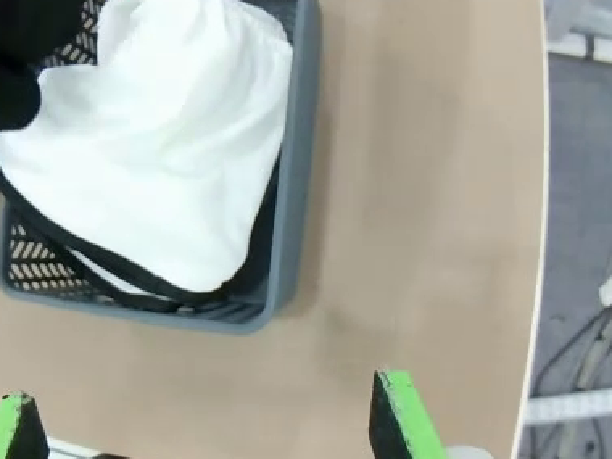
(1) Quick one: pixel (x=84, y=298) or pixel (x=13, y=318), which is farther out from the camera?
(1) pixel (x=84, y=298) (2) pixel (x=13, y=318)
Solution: 2
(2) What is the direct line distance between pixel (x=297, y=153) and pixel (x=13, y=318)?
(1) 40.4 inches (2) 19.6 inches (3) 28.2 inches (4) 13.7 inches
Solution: 4
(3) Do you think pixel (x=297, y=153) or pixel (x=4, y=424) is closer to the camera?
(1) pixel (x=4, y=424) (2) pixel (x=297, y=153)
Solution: 1
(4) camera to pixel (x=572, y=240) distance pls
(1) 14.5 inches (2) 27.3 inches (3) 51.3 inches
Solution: 3
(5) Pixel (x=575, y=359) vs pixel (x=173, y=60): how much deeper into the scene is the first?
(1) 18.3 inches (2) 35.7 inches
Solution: 2
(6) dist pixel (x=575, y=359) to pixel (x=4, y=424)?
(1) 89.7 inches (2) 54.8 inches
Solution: 2
